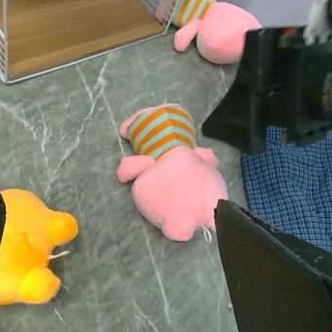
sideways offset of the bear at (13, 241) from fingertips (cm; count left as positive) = +9.5
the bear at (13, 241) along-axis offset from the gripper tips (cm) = 7.9
